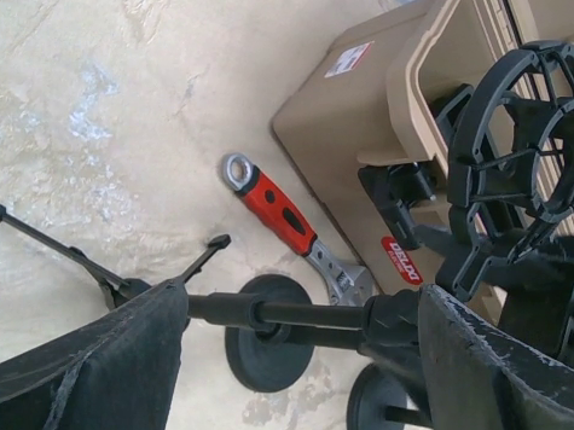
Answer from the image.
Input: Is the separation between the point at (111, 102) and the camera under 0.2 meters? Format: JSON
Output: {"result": false}
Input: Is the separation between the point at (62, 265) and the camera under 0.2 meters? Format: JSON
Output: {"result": false}
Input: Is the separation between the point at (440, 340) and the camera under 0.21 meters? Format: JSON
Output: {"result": true}
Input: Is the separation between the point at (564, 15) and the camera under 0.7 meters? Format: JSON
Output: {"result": true}
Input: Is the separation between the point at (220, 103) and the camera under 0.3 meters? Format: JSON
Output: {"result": false}
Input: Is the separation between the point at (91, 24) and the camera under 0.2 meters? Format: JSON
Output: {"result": false}
